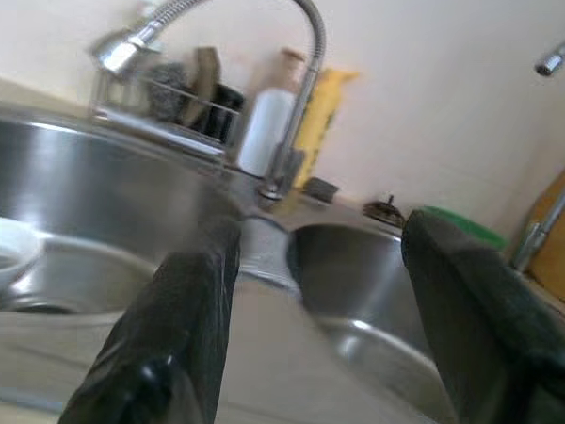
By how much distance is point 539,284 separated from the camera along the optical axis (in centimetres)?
58.5

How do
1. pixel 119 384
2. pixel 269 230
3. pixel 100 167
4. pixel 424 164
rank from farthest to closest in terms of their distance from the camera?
pixel 424 164 → pixel 100 167 → pixel 269 230 → pixel 119 384

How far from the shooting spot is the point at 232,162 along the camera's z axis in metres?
0.567

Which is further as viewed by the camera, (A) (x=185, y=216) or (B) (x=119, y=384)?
(A) (x=185, y=216)

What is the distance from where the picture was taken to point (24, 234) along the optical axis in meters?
0.458

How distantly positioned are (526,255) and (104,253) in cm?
64.1

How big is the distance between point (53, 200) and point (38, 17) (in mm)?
269

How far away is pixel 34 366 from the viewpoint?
17.2cm

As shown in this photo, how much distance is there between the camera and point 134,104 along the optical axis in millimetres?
538

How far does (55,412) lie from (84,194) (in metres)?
0.403

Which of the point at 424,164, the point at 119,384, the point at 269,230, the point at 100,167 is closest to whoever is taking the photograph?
the point at 119,384

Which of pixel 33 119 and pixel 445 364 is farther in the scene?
pixel 33 119

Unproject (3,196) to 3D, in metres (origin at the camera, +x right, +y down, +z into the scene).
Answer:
(-0.332, -0.019, 0.456)

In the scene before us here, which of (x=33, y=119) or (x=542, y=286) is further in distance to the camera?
(x=542, y=286)

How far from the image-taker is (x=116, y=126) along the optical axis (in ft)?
1.724

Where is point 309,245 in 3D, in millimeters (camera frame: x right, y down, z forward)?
(35, 43, 497)

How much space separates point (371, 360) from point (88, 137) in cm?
48.7

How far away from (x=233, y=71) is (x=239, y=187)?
186 mm

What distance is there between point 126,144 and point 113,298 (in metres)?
0.201

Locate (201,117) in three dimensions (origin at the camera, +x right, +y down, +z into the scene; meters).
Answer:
(-0.114, -0.133, 0.533)

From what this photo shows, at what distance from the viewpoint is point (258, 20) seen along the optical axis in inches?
21.43

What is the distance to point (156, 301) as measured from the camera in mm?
62

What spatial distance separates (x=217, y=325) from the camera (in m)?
0.070
